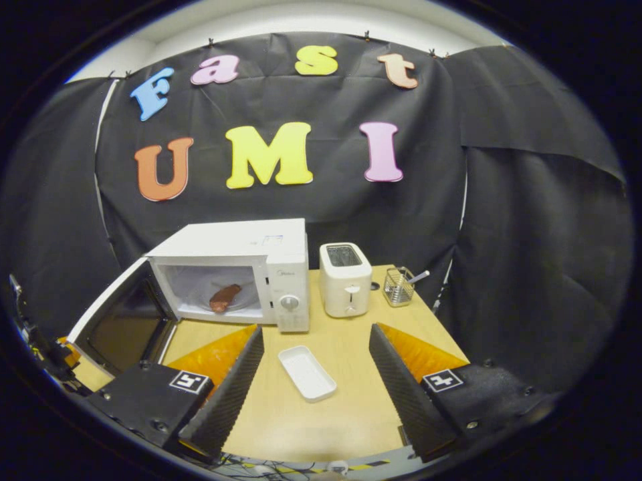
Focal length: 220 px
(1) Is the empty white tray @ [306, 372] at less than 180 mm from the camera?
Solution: no
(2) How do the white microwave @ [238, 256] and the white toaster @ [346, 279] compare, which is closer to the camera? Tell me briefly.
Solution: The white microwave is closer to the camera.
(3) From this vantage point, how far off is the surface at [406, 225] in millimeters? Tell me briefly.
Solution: Around 958 mm.
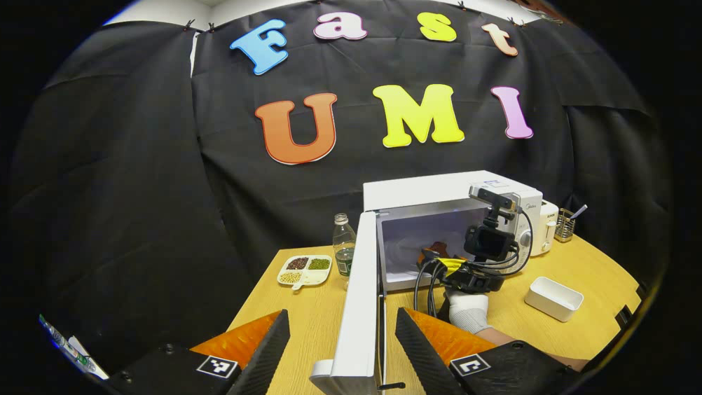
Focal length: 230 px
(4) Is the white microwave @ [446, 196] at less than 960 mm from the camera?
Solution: yes
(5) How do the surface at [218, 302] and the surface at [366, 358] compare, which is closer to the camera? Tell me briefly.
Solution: The surface at [366, 358] is closer to the camera.
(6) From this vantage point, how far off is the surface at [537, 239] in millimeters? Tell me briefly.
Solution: Around 458 mm.
